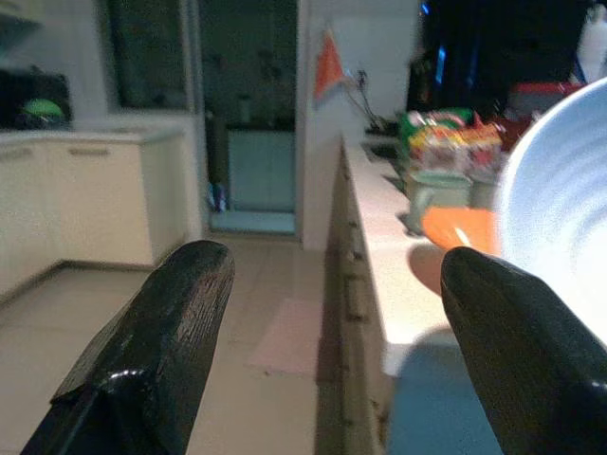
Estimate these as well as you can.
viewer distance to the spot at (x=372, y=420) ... 0.409 m
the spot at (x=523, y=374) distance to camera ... 0.067 m
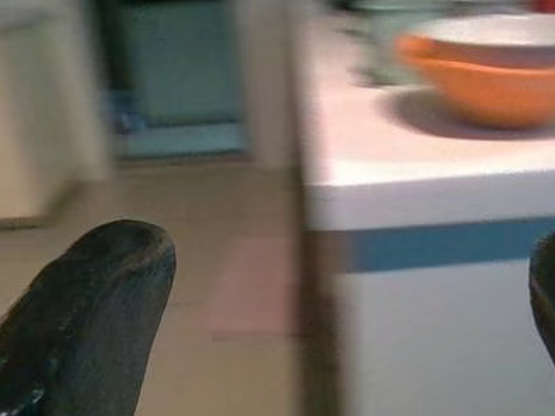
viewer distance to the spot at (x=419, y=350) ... 0.425 m
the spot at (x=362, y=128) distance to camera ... 0.462 m
